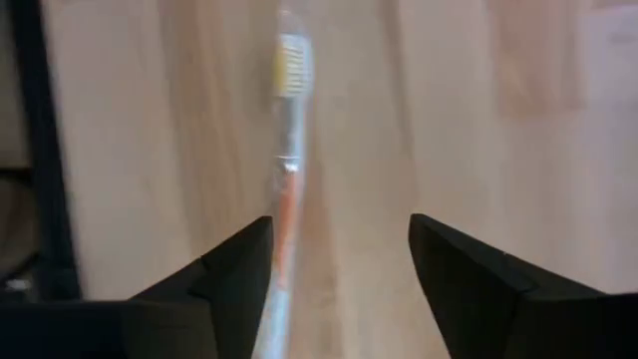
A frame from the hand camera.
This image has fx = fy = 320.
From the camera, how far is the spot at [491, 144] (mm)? About 162 millimeters from the camera.
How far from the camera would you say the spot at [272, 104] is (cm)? The spot at [272, 104] sits about 16.5 centimeters away.
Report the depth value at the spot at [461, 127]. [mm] Maybe 162 millimeters.
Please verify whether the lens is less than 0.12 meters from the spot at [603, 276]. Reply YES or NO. NO
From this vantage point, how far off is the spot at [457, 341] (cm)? The camera is 8.0 centimeters from the spot at [457, 341].
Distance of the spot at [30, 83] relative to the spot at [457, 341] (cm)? Estimated: 22.7 centimeters.
